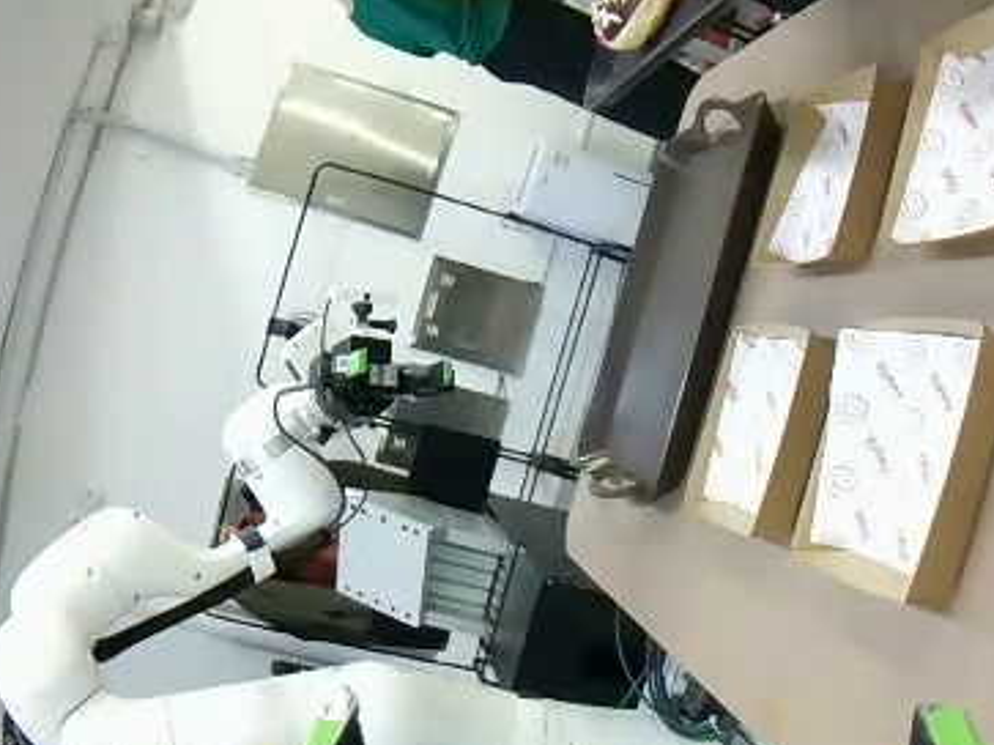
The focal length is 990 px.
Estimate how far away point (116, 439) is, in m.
3.80
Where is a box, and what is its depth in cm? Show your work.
Location: (877, 428)
Opposite edges: (871, 592), (935, 320)
Size in pixels = √((935 − 871)² + (592 − 320)²) = 279 px
True size ≈ 15.1 cm
Depth = focal length × true size ÷ size in pixels = 990 × 15.1 ÷ 279 = 53.6 cm
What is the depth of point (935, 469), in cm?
49.4
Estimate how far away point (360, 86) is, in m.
4.08
